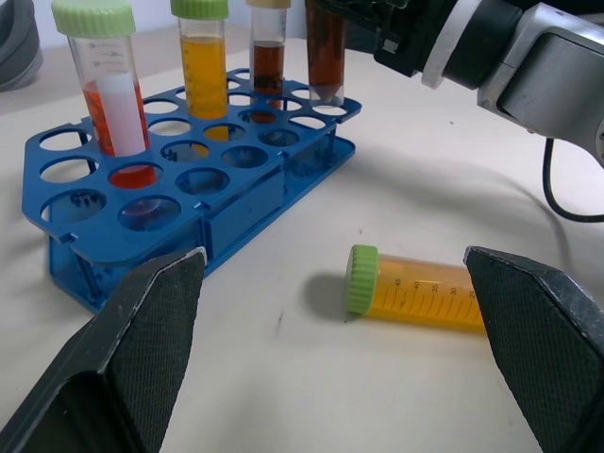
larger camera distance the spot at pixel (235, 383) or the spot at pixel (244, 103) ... The spot at pixel (244, 103).
